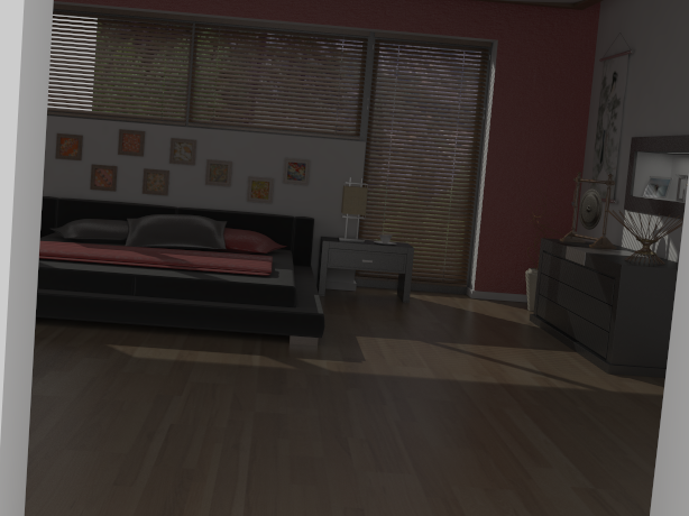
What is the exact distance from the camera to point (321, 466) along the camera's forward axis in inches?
136

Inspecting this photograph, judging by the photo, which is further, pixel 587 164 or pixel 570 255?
pixel 587 164

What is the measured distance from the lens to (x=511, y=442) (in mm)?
3974

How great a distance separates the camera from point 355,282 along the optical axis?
8114 mm

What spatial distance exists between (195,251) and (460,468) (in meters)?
3.51

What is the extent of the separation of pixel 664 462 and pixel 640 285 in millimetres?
3754

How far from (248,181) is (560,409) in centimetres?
396

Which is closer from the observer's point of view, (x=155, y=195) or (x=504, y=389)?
(x=504, y=389)

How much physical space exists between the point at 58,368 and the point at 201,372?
25.7 inches

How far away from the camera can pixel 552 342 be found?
21.0 feet

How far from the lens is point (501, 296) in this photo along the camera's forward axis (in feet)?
26.9

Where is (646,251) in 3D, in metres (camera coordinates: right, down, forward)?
(1.73, -0.04, 5.76)

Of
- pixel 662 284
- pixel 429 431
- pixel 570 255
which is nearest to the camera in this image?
pixel 429 431

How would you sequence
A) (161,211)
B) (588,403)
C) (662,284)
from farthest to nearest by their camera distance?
1. (161,211)
2. (662,284)
3. (588,403)

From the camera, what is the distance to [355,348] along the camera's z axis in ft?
18.5

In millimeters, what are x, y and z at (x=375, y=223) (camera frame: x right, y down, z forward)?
(256, -286, 8288)

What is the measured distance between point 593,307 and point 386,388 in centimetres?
179

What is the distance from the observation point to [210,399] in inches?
166

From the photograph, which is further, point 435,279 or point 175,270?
point 435,279

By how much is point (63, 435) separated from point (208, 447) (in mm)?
518

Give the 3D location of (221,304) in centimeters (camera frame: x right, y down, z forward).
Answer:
(-69, 26, 559)

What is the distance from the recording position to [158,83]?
26.4 ft

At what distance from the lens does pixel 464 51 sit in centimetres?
823
